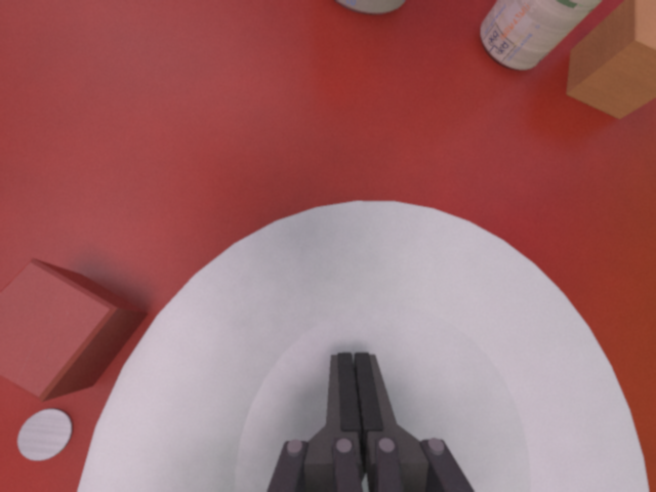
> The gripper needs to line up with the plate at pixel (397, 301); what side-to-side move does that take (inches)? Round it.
Right: 1 inch.
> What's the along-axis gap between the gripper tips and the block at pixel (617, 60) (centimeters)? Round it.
About 12 centimeters.
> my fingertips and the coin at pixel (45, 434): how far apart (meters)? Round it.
About 0.13 meters.
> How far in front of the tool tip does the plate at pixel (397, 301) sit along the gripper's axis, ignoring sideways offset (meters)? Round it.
About 0.03 meters.
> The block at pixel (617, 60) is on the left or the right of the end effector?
Right.
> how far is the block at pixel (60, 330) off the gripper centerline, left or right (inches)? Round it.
Left: 4 inches.
